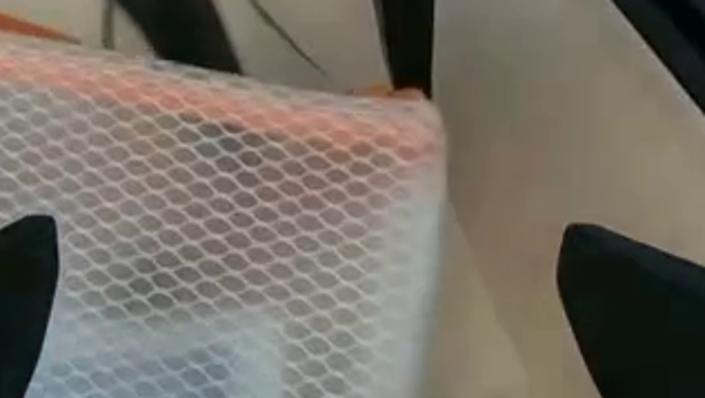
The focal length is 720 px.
measured depth of the spot at pixel (232, 56): 162 millimetres.
measured depth of the spot at pixel (296, 178): 155 millimetres.
measured depth of the spot at pixel (623, 78): 185 millimetres.
measured depth of the spot at pixel (283, 232): 155 millimetres.
